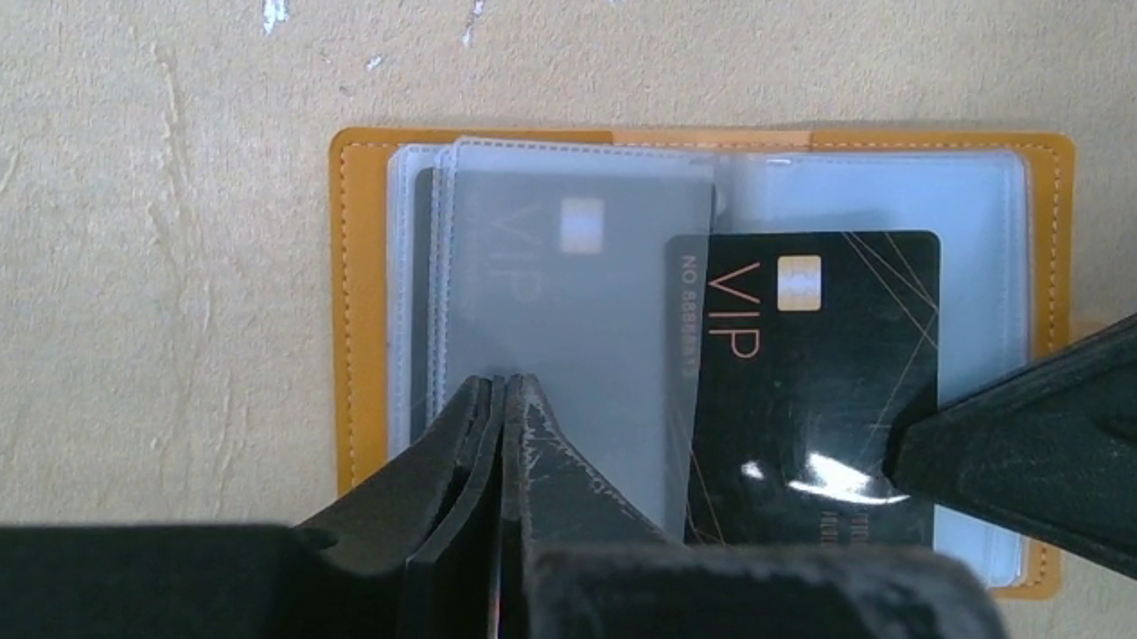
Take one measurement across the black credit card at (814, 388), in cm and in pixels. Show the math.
True span ≈ 5.5 cm
Endpoints: (672, 388), (934, 388)
Apparent span = 934 - 672 = 262 px
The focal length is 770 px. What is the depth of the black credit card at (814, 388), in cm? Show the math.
Depth = focal length × true span / apparent span = 770 × 5.5 / 262 = 16.2 cm
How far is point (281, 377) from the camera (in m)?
0.163
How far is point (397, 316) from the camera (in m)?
0.159
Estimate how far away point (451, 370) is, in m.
0.155
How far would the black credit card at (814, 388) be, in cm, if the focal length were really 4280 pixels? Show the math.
Depth = focal length × true span / apparent span = 4280 × 5.5 / 262 = 89.8 cm
